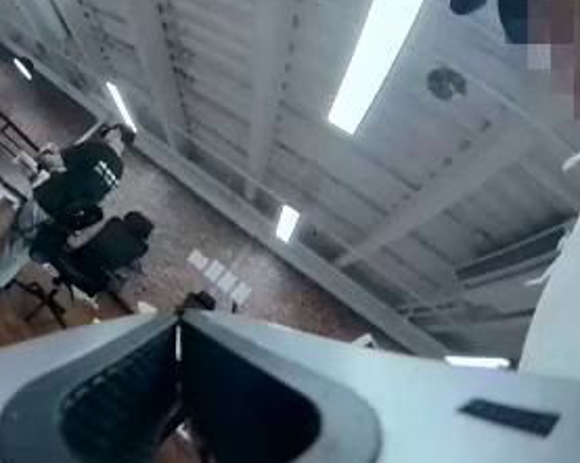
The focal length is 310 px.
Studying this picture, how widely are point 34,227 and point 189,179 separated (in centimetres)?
366.7

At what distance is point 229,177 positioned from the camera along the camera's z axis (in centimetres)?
490.9

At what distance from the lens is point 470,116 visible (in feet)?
6.758

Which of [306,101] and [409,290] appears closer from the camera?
[306,101]

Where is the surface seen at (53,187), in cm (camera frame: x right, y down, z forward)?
(-135.8, -20.5, 149.3)

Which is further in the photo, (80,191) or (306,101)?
(306,101)

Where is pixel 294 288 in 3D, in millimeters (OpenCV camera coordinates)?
(78, 880, 5173)

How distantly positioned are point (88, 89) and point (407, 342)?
22.239ft

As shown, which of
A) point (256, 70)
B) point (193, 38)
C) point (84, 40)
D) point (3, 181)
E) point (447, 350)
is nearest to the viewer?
point (3, 181)

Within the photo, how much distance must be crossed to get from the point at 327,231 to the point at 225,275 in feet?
5.886

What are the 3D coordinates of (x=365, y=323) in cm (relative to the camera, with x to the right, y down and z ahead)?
(120.4, 144.7, 528.7)

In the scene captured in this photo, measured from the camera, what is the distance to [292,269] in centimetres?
523.3

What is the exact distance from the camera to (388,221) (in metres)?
3.551

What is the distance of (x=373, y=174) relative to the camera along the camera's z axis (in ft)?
10.636

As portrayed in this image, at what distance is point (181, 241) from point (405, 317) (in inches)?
141.14

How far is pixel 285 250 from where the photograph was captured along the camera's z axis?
510.7 centimetres

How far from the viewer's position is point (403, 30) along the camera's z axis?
1191 millimetres

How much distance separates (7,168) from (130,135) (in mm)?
927

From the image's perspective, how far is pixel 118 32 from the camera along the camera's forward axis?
128.79 inches

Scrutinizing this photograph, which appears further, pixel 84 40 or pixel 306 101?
pixel 84 40

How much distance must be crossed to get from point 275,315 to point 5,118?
5.226 m

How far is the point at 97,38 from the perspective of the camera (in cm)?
370.4

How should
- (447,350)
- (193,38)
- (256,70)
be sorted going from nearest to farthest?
(256,70), (193,38), (447,350)
